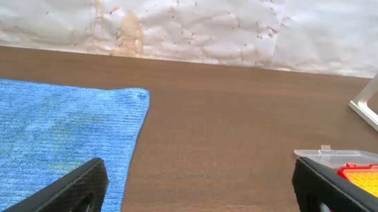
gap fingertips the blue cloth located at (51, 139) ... 30.1 cm
